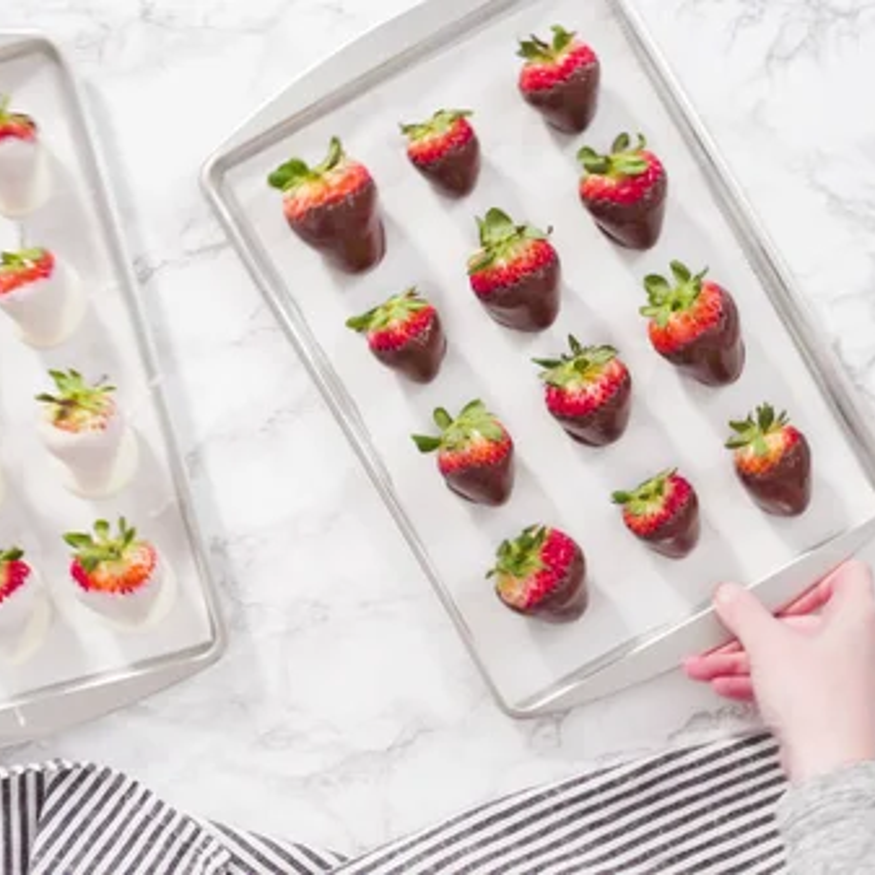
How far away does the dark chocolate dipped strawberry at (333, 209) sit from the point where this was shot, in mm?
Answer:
938 millimetres.
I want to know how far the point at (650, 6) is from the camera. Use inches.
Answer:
38.9 inches.
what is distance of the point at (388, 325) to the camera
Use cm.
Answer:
94.3 centimetres.
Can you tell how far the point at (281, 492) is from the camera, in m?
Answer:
0.979 metres.
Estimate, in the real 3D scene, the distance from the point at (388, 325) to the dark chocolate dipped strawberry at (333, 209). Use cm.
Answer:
4.9 centimetres.
